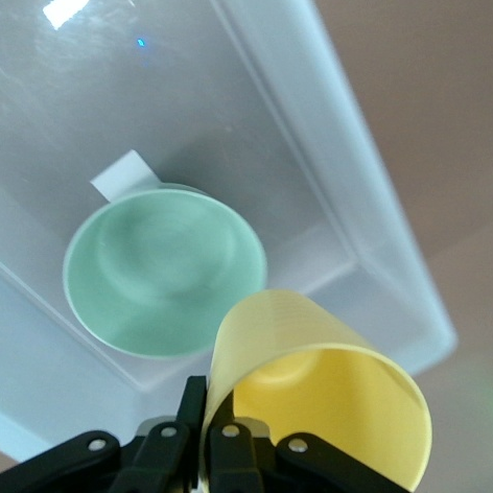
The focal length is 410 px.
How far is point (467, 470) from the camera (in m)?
0.512
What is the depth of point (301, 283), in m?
0.322
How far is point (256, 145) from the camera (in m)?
0.263
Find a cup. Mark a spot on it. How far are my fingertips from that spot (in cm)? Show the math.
Where the fingertips would meet: at (209, 399), depth ≈ 16.4 cm
Cup: at (163, 260), depth ≈ 29.1 cm
Ahead = object depth - fingertip depth = 29.1 - 16.4 = 12.7 cm
Right of the fingertips ≈ -4.1 cm
Down from the fingertips ≈ -5.2 cm
Total distance = √(ahead² + right² + down²) = √(12.7² + (-4.1)² + (-5.2)²) = 14.3 cm
